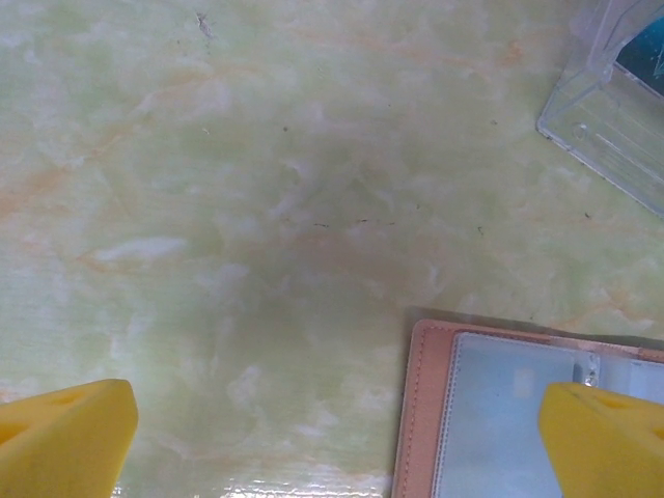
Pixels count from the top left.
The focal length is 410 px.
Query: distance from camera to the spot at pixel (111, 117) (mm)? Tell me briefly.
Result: From the viewpoint of this photo, the spot at pixel (111, 117) is 149 mm away.
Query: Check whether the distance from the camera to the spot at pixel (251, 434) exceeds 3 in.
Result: yes
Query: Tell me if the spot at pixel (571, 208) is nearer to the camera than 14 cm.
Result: no
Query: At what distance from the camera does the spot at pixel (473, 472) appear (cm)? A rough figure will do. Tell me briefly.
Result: The range from the camera to the spot at pixel (473, 472) is 16 cm.
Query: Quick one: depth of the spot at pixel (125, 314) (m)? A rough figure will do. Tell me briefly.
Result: Relative to the camera, the spot at pixel (125, 314) sits at a depth of 0.14 m.
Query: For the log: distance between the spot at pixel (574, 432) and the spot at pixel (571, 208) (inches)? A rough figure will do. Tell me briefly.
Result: Between the spot at pixel (574, 432) and the spot at pixel (571, 208), the distance is 5 in.
